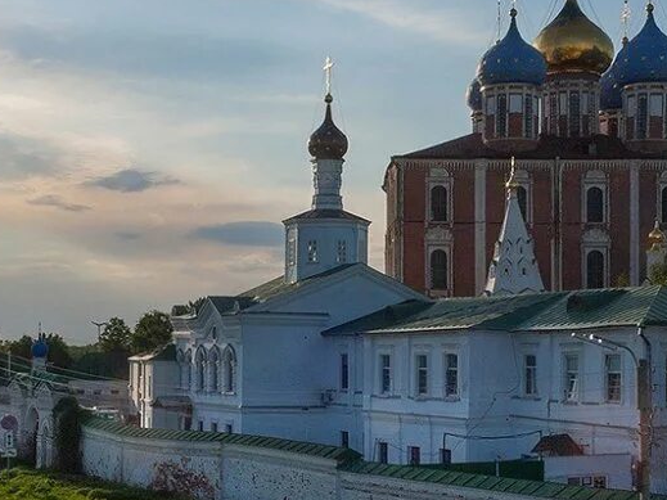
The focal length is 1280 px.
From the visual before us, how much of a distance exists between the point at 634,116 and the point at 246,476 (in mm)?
43032

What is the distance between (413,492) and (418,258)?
41.0 meters

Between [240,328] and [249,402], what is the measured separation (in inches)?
91.4

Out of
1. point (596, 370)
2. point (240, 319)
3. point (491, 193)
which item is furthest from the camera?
point (491, 193)

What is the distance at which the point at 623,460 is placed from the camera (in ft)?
94.2

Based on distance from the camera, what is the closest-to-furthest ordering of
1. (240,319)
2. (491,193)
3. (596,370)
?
(596,370), (240,319), (491,193)

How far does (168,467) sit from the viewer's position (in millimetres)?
34330

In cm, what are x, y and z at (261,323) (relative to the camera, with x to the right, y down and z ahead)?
(-222, 229, 4003)

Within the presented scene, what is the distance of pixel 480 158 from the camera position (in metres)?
65.6

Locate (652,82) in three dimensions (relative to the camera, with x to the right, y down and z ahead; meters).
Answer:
(16.99, -8.90, 67.98)

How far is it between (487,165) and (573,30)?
1087 cm

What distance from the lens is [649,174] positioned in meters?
65.8

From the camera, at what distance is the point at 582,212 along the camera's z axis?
66.2 meters

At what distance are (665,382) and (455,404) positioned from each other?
6156mm

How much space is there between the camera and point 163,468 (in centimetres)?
3459

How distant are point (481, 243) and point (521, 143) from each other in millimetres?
5981

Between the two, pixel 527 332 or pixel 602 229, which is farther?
pixel 602 229

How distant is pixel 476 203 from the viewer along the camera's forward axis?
214ft

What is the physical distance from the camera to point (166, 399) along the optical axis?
45586mm

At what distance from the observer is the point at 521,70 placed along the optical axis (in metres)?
67.3

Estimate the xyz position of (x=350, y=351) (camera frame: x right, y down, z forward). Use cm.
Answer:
(53, 314, 3956)

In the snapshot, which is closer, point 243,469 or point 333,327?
point 243,469
